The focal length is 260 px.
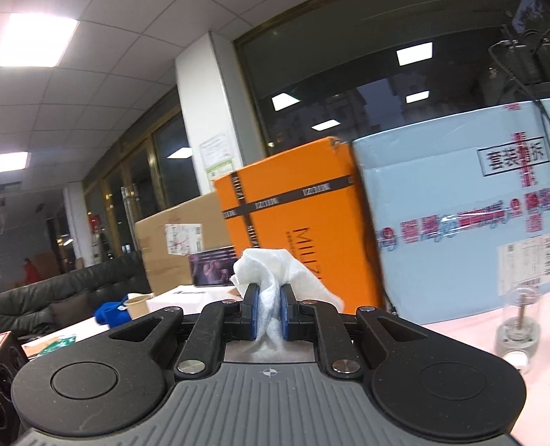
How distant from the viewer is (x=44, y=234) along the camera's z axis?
145.15 inches

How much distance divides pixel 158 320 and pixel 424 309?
35.3cm

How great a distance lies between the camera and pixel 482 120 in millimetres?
245

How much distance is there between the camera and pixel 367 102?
2.198 meters

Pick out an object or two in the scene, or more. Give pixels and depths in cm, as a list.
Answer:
- light blue box (469,221): 27.4 cm
- cloth (276,270): 12.8 cm

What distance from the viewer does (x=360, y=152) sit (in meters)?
0.326

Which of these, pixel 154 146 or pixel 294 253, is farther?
pixel 154 146

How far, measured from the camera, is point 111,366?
0.158ft

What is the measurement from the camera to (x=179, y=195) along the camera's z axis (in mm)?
3012

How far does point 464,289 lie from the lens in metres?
0.286

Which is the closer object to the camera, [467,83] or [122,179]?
[467,83]

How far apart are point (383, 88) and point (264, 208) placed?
7.817ft

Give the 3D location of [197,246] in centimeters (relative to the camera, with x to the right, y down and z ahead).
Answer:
(-17.1, 5.1, 56.2)

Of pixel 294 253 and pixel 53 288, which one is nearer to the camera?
pixel 294 253

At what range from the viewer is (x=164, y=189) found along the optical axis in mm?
3092

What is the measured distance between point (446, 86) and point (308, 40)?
4.529ft

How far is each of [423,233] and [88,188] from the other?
513.6 centimetres

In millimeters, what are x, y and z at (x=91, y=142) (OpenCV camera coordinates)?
(-2614, -1178, 2983)
